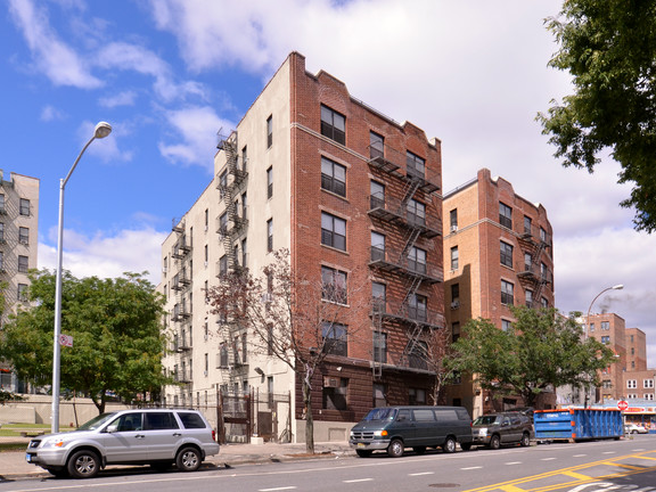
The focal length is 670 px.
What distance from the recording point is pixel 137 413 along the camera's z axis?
736 inches

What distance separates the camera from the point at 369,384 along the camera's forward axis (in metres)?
37.7

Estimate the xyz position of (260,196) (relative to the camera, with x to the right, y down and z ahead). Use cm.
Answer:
(-399, -292, 3980)

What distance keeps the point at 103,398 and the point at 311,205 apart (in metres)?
14.5

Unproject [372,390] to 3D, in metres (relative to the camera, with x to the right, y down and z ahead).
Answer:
(2.56, 8.18, 38.24)

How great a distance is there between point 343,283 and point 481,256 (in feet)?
54.8

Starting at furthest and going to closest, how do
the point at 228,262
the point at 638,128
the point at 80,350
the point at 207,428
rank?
the point at 228,262 > the point at 80,350 > the point at 207,428 > the point at 638,128

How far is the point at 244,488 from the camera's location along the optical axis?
47.5 ft

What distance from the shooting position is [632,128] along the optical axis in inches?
486

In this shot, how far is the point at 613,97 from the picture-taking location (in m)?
11.8

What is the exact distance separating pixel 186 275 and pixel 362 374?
2513cm

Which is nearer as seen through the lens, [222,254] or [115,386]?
[115,386]

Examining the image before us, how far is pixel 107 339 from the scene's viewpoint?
110ft

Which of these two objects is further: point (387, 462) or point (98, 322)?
point (98, 322)

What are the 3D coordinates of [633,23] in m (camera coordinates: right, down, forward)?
(4.64, -3.38, 10.14)

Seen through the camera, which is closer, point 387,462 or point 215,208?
point 387,462

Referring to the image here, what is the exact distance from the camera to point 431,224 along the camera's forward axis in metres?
44.5

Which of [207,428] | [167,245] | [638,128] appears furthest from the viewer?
[167,245]

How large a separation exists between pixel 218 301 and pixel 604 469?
15.9 meters

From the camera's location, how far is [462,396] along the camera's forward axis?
158 feet

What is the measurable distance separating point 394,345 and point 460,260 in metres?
14.4

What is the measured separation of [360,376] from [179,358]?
1012 inches

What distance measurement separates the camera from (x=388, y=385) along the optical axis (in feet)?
129
